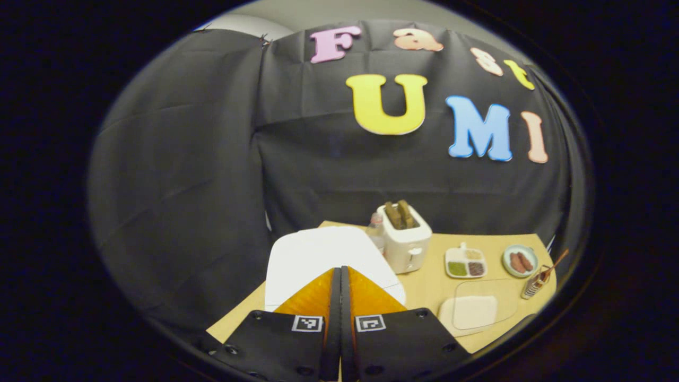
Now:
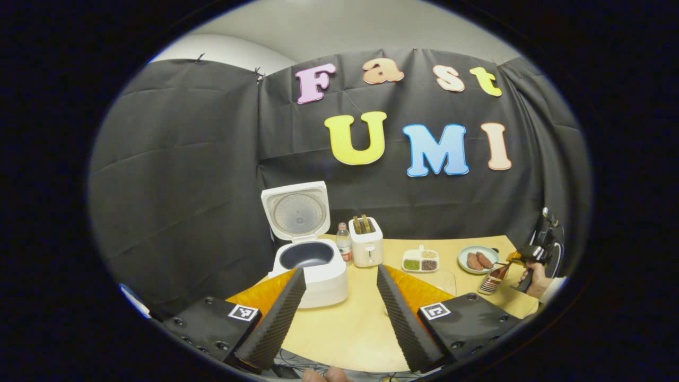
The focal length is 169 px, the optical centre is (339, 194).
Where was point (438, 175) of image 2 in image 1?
[481, 158]
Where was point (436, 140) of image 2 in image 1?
[481, 118]
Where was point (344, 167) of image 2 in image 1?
[367, 137]
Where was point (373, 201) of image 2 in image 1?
[403, 183]
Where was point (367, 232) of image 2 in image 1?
[408, 226]
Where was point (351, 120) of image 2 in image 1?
[383, 81]
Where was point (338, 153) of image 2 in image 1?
[363, 117]
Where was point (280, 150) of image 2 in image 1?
[285, 116]
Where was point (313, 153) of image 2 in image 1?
[328, 117]
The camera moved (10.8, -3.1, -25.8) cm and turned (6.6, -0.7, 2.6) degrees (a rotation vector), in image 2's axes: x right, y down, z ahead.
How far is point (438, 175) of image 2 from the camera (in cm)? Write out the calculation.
In image 1: (481, 158)
Lens distortion: too large to triangulate
Estimated depth ≈ 83.9 cm
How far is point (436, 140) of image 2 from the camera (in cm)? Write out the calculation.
In image 1: (481, 118)
Lens distortion: too large to triangulate
Estimated depth ≈ 79.3 cm
